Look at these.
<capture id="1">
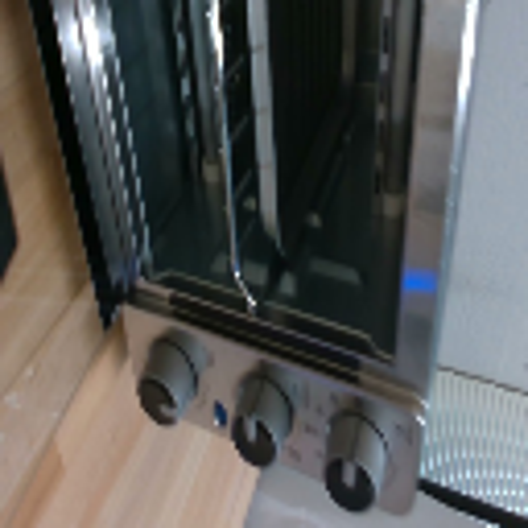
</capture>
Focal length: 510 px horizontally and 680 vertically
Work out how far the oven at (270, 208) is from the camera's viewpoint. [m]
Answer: 0.297 metres.
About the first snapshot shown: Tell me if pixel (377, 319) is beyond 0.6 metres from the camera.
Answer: No.
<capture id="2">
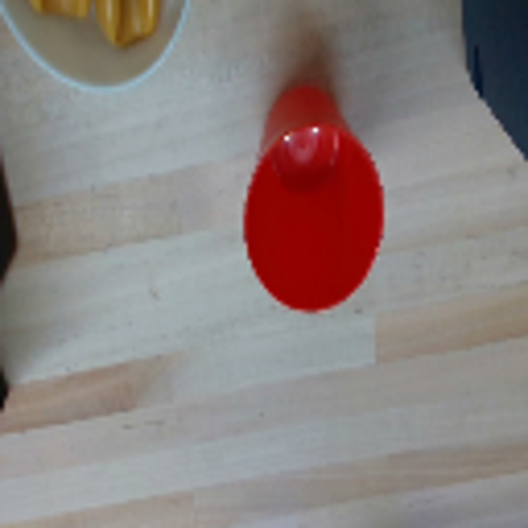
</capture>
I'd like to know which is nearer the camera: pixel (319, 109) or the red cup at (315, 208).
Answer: Pixel (319, 109).
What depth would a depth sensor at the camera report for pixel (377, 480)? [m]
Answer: 0.455 metres.
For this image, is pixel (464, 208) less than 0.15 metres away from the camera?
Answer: No.
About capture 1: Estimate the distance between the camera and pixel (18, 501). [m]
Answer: 0.294 metres.
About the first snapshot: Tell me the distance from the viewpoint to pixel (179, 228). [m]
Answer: 0.350 metres.
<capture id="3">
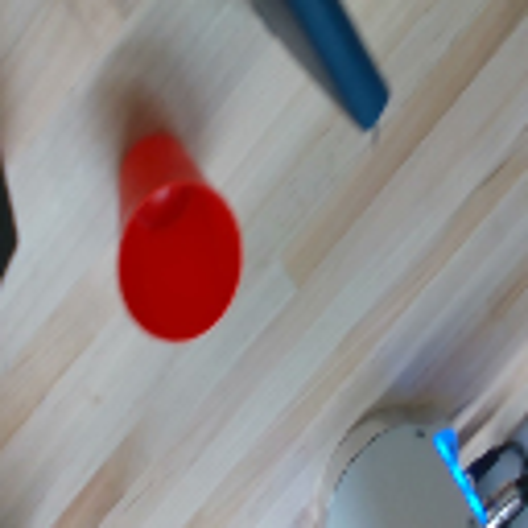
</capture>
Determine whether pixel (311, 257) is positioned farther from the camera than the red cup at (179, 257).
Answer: Yes.
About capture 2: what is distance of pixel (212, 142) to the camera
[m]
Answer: 0.341 metres.
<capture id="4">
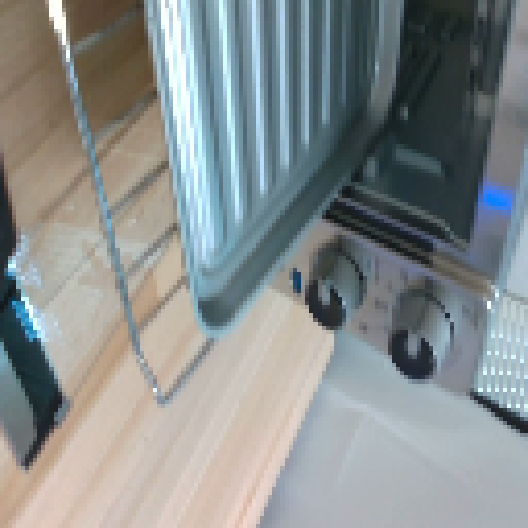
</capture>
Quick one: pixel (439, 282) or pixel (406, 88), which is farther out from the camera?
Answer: Pixel (406, 88).
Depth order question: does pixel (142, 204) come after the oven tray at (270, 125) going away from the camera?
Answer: Yes.
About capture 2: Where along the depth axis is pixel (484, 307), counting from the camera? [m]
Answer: 0.389 metres.
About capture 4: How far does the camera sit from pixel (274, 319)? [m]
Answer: 0.570 metres.
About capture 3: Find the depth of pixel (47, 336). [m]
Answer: 0.382 metres.
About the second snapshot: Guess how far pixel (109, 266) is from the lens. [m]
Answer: 0.375 metres.
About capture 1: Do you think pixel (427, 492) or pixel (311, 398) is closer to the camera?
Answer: Pixel (311, 398).
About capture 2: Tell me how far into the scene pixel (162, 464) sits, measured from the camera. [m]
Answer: 0.448 metres.
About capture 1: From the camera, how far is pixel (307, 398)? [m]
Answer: 0.298 metres.
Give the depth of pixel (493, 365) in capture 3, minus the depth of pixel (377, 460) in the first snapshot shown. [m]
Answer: 0.302 metres.
